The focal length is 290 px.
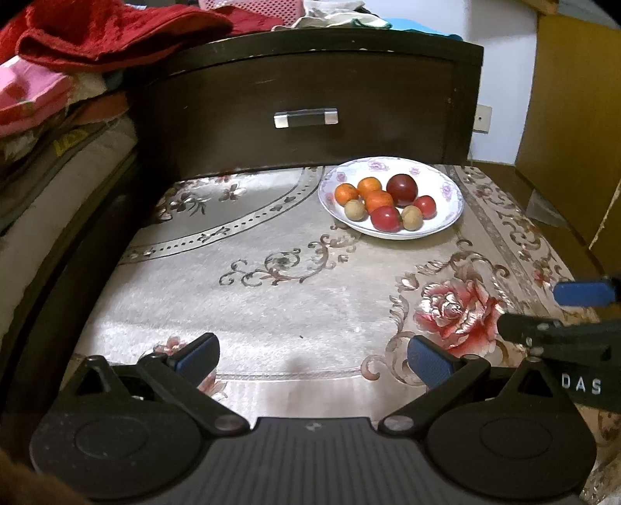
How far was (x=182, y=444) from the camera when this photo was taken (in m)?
0.049

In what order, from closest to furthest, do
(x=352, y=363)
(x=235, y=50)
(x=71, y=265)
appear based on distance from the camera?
(x=352, y=363) → (x=71, y=265) → (x=235, y=50)

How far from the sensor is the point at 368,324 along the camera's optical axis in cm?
24.7

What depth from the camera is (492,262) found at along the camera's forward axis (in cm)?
28.0

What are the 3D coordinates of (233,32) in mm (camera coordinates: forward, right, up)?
(332, -126, 378)

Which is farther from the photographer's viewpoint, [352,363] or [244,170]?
[244,170]

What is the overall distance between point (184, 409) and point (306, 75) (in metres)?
0.407

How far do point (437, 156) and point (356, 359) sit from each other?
1.206 ft

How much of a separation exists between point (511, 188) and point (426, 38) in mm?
794

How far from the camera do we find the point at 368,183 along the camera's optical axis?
0.348 m

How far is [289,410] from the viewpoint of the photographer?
0.196m

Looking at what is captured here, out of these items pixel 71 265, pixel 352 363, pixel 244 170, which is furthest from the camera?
pixel 244 170

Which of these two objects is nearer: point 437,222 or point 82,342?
point 82,342

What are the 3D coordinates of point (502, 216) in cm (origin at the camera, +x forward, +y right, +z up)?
(33.4, 26.4, 7.4)

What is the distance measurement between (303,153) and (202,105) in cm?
17.5

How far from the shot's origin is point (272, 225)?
35.6cm

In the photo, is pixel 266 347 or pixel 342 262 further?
pixel 342 262

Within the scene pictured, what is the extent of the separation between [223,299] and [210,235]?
11.0 cm

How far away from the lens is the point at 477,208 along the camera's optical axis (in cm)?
35.1

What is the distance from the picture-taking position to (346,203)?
32.9cm

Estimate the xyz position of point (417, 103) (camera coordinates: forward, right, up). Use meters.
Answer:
(0.358, 0.156, 0.246)

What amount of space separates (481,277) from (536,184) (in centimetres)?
74.0

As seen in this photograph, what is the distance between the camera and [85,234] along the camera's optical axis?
27.8cm
